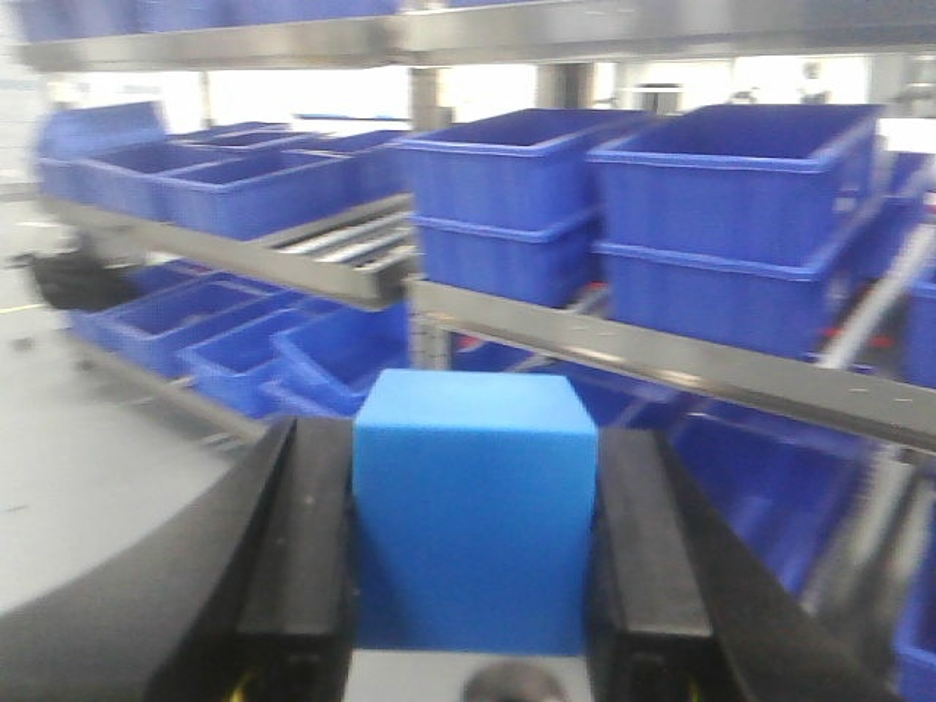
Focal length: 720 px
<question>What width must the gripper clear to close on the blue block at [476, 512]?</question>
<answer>~3.2 centimeters</answer>
